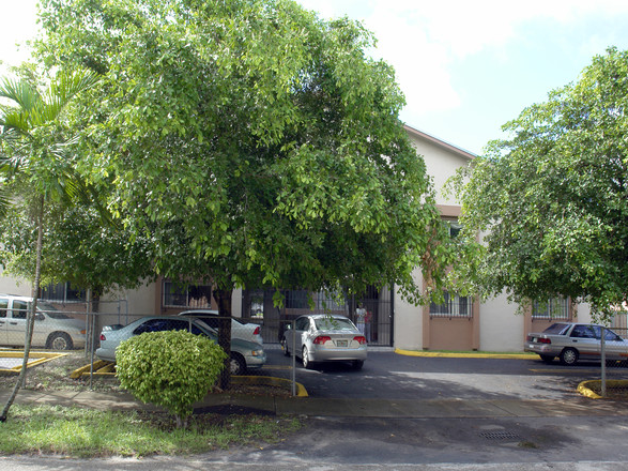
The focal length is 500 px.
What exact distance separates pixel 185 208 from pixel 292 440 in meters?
3.54

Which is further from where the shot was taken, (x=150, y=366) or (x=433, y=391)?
(x=433, y=391)

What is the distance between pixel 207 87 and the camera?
6.59 metres

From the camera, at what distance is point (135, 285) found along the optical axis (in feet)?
31.9

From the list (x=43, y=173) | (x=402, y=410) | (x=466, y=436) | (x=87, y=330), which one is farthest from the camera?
(x=87, y=330)

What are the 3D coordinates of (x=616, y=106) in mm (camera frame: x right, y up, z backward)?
(5791, 2467, -9704)

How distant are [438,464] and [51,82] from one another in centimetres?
744

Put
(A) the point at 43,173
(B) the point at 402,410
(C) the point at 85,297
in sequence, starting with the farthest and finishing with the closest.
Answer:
(C) the point at 85,297 → (B) the point at 402,410 → (A) the point at 43,173

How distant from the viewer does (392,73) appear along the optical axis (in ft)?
26.1

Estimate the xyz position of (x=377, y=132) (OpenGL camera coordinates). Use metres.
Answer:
(0.95, 1.56, -7.59)

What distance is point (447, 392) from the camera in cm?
1106

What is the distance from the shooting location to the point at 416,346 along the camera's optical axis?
18.2 metres

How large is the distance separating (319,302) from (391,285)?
10.8m

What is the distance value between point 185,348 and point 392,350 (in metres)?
12.6

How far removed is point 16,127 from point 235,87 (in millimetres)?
3242

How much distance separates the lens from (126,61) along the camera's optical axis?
6.42m

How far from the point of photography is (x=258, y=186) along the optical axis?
7171 mm

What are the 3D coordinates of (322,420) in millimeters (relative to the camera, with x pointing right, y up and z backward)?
(138, -3007, -8154)

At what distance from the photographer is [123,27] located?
25.0 ft

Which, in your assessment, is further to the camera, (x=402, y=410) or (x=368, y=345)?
(x=368, y=345)

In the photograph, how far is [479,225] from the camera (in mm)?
11518

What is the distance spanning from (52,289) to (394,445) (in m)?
15.1

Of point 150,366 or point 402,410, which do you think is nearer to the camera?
point 150,366
